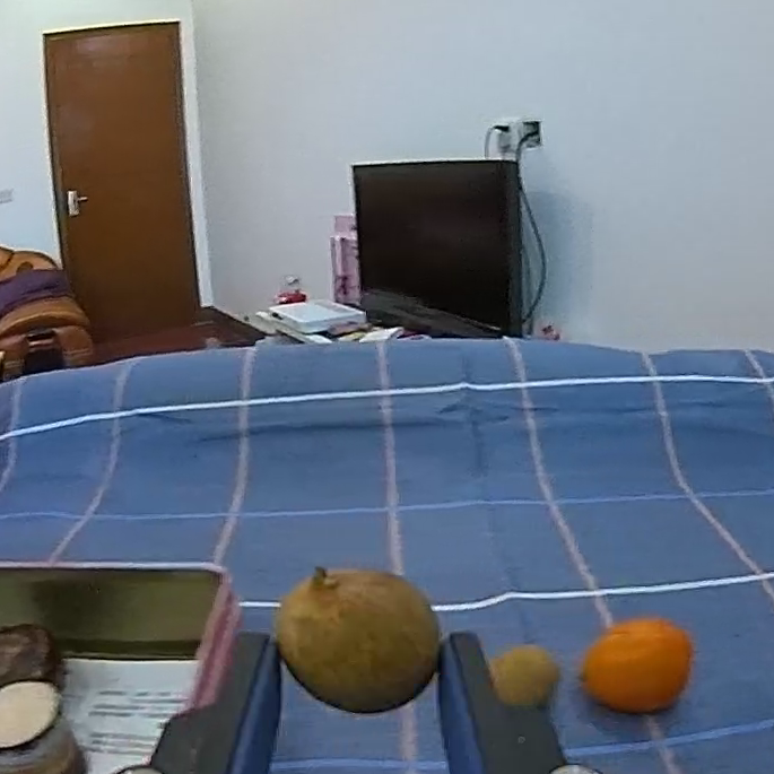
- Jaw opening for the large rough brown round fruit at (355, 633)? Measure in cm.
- 2.7 cm, roughly.
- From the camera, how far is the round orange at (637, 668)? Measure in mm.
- It's 219 mm away.
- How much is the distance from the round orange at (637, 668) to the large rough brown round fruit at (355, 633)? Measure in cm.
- Just about 15.1 cm.
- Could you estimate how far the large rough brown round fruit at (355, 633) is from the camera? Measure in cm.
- About 11.1 cm.
